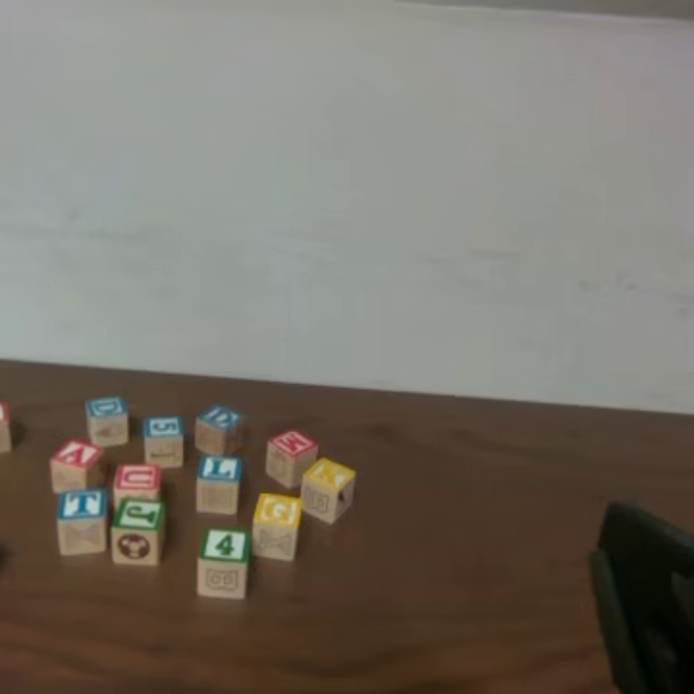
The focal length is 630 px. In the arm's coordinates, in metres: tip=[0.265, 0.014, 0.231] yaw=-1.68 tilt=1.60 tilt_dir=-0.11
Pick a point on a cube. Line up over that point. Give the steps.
Cube: at (139, 536)
Where the gripper would land: below the image
Error right in the image ≈ -0.069 m
Error up in the image ≈ 0.248 m
Image right, in the arm's axes = (cos(yaw), sin(yaw)) = (cos(-1.68), sin(-1.68)) = (-0.109, -0.994)
Image up, in the arm's axes = (-sin(yaw), cos(yaw)) = (0.994, -0.109)
Move = error right × image right + error up × image up = -0.069 × (-0.109, -0.994) + 0.248 × (0.994, -0.109) = (0.254, 0.042) m
Goal = tip + move = (0.265, 0.014) + (0.254, 0.042) = (0.519, 0.056) m
Distance to move = √(0.254² + 0.042²) = 0.257 m
Lined up before moving (within 0.02 m)? 0.257 ≥ 0.02, so no
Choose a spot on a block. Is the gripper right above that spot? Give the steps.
Block: at (224, 542)
Where the gripper would land: below the image
Error right in the image ≈ -0.015 m
Error up in the image ≈ 0.241 m
Image right, in the arm's axes = (cos(yaw), sin(yaw)) = (cos(-1.68), sin(-1.68)) = (-0.109, -0.994)
Image up, in the arm's axes = (-sin(yaw), cos(yaw)) = (0.994, -0.109)
Move = error right × image right + error up × image up = -0.015 × (-0.109, -0.994) + 0.241 × (0.994, -0.109) = (0.241, -0.011) m
Goal = tip + move = (0.265, 0.014) + (0.241, -0.011) = (0.506, 0.003) m
Distance to move = √(0.241² + (-0.011)²) = 0.241 m
Lined up (within 0.02 m)? 0.241 ≥ 0.02, so no
